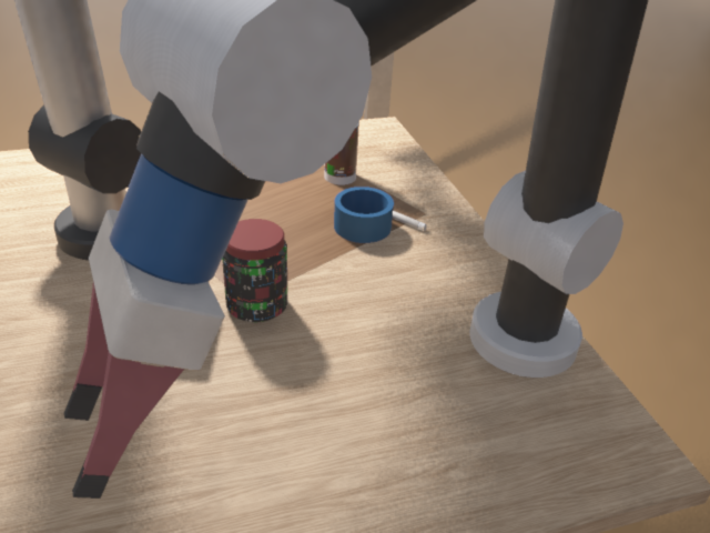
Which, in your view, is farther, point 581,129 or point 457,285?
point 457,285

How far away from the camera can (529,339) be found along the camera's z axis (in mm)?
826

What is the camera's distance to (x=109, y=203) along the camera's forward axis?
0.961 m

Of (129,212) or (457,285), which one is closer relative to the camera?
(129,212)

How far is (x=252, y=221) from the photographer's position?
0.868 metres

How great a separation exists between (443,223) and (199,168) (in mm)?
766

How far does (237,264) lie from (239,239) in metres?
0.033

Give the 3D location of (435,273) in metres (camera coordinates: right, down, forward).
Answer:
(0.119, 0.011, 0.994)

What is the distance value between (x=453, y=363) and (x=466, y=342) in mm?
46

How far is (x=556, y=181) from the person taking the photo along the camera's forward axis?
2.284ft

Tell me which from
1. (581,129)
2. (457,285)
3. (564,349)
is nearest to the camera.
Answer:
(581,129)

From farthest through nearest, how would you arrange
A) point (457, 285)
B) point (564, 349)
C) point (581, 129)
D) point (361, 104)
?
point (457, 285), point (564, 349), point (581, 129), point (361, 104)

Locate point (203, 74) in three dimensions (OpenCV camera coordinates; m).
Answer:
(-0.076, -0.096, 0.336)

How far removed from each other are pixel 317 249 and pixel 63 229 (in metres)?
0.377

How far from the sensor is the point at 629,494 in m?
0.698

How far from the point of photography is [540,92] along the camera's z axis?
67.5 cm

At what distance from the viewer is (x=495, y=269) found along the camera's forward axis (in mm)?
1010

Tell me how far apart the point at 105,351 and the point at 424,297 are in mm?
534

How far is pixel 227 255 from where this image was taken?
83.4 centimetres

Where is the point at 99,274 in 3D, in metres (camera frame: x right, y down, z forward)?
(-0.170, 0.006, 0.441)

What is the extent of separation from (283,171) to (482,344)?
0.523 meters

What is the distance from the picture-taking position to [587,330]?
2.071 metres

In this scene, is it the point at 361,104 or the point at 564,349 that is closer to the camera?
the point at 361,104
